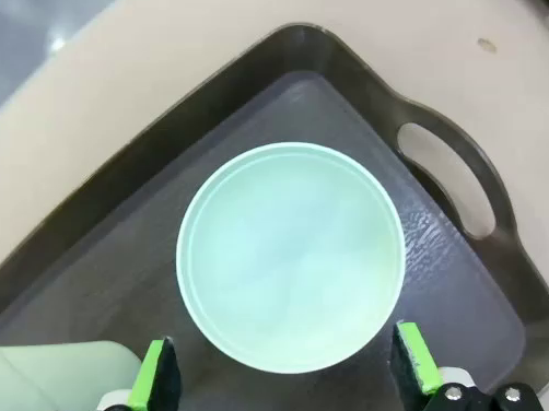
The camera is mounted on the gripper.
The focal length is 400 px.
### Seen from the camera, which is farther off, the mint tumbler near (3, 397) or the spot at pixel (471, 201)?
the spot at pixel (471, 201)

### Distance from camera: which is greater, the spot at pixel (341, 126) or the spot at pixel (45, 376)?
the spot at pixel (341, 126)

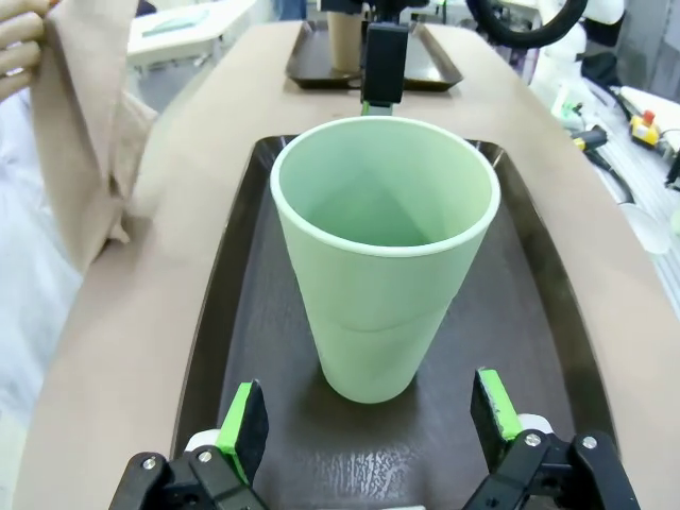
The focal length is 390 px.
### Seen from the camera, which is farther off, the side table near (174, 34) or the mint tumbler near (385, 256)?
the side table

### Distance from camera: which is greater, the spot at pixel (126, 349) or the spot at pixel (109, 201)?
the spot at pixel (109, 201)

